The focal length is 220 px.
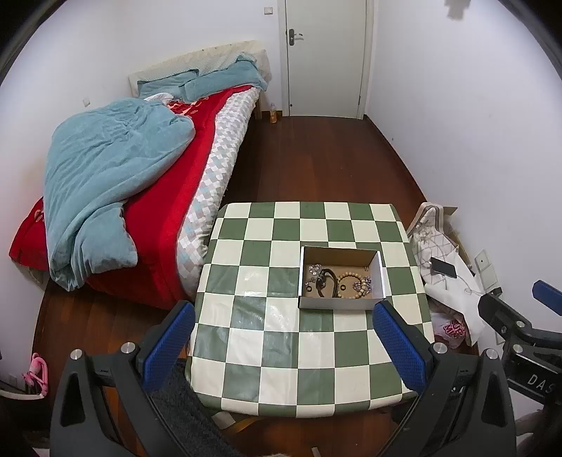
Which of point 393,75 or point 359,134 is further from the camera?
point 359,134

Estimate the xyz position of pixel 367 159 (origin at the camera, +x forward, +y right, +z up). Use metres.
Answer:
(1.620, 0.716, 0.667)

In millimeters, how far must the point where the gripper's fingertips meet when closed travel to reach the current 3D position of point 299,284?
303

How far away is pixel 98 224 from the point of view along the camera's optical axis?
458 mm

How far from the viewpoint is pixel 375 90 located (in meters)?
1.667

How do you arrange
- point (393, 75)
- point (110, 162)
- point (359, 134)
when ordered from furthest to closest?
point (359, 134) → point (393, 75) → point (110, 162)

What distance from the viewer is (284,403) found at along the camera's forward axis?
0.339m

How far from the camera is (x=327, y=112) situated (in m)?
2.126

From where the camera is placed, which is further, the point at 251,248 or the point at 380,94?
the point at 380,94

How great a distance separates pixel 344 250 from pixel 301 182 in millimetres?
1037

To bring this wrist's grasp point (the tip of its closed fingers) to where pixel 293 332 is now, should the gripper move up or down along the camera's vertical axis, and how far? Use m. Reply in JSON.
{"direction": "down", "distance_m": 0.167}

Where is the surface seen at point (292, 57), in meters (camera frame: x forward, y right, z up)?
(1.602, 0.104, 1.819)

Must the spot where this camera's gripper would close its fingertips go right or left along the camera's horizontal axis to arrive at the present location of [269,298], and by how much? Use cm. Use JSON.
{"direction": "left", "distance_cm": 2.9}

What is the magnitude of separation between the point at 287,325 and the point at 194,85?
207.7 cm

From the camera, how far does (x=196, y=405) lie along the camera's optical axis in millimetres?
328

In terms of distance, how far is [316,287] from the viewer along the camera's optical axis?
0.484m

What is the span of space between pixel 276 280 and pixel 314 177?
1.120 meters

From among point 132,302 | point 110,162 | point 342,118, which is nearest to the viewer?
point 110,162

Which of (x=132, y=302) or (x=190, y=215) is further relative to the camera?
(x=132, y=302)

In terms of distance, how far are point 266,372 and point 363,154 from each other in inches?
70.29

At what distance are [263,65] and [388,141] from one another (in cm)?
142.9

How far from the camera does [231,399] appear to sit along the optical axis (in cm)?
34.2

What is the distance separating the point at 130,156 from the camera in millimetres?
651

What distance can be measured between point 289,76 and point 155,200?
2.007 m

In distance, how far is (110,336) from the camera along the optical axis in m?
0.788

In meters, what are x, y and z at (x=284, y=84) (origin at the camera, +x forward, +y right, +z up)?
(1.862, 0.024, 1.627)

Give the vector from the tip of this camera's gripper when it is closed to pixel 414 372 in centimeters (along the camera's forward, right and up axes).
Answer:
(-6.9, 5.3, -1.8)
